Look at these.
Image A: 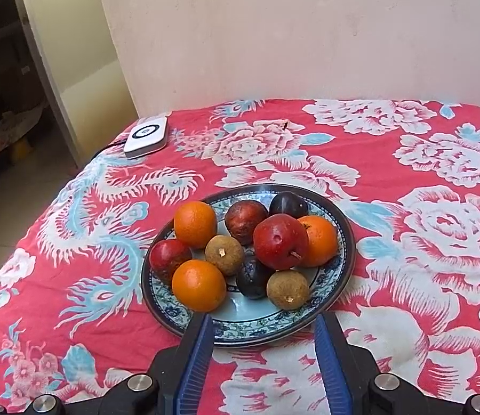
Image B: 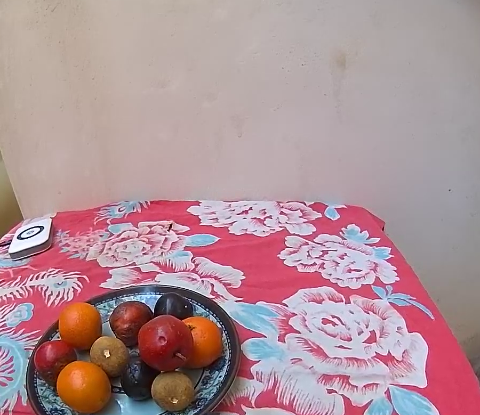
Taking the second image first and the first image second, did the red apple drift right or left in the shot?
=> right
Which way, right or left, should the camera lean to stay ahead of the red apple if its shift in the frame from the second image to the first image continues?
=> right
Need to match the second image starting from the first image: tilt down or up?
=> up
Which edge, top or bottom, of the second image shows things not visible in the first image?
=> top
